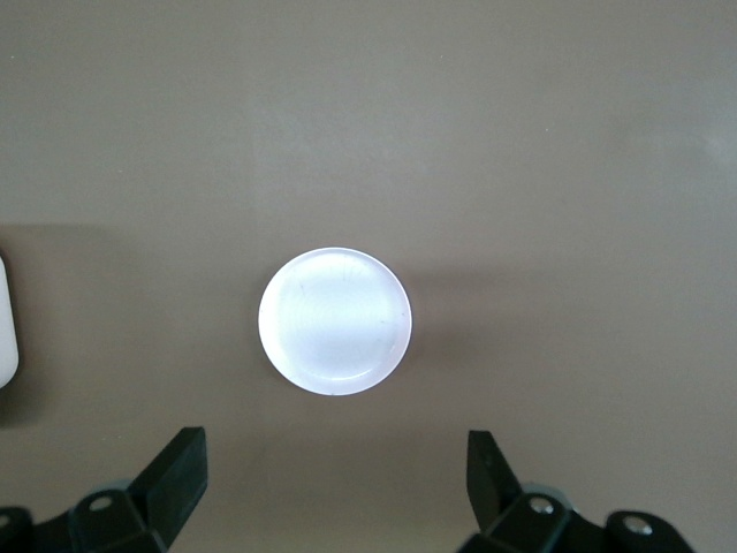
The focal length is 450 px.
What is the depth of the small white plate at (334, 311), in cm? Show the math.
Real size ≈ 18.3 cm
Opposite edges: (259, 321), (410, 321)
Size in pixels = 410 - 259 = 151 px
Distance = focal length * real size / size in pixels = 450 * 18.3 / 151 = 54.5 cm
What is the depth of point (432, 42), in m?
0.503
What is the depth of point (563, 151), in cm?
52.6
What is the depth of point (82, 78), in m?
0.504
